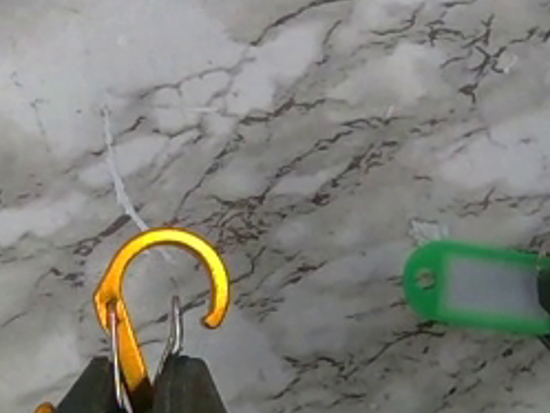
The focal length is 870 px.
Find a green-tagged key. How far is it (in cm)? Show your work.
Location: (473, 286)
Edges: (477, 328), (488, 247)
Apparent span = sqrt((488 - 477)^2 + (328 - 247)^2) = 82 px
True span ≈ 2.2 cm
Distance = focal length * true span / apparent span = 870 * 2.2 / 82 = 23.3 cm
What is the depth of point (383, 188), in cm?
23.6
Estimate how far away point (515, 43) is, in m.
0.247
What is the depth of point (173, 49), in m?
0.230
